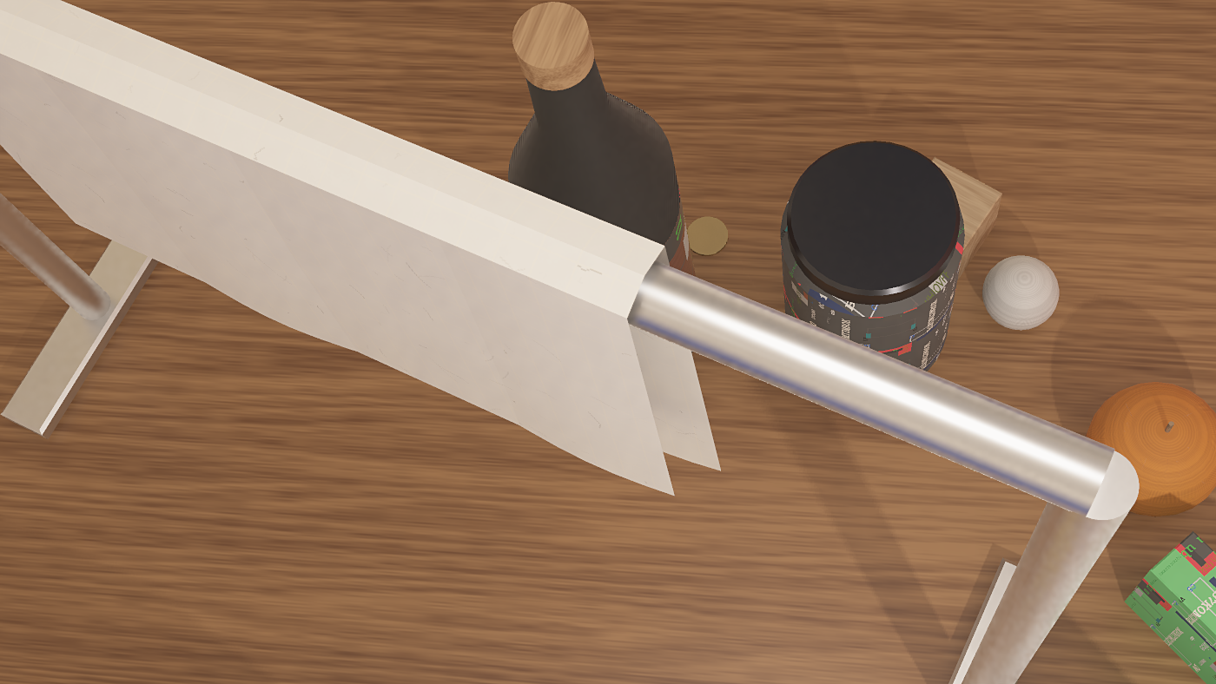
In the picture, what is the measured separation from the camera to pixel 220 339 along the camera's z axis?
0.94 metres

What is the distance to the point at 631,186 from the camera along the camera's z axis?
708 millimetres

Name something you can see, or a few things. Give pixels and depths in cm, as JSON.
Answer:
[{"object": "ball", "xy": [1021, 292], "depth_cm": 84.6}, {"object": "jar", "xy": [875, 249], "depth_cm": 75.6}]

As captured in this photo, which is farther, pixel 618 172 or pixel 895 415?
pixel 618 172

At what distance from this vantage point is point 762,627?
838 mm

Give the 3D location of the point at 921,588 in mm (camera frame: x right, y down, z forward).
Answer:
(162, 127, 835)

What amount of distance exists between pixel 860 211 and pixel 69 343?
1.531 feet

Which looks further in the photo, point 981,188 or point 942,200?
point 981,188

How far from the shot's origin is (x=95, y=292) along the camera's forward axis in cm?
92.1

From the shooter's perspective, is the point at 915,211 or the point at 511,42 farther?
the point at 511,42

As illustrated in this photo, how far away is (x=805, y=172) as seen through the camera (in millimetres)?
776

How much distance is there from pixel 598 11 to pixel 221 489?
361 mm

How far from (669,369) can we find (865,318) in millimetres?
232

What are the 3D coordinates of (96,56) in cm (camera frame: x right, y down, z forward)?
(-15.5, -8.7, 49.1)

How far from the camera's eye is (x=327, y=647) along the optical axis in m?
0.86

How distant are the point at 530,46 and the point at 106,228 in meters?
0.19

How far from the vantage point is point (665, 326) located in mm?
445

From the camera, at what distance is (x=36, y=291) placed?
3.162 feet
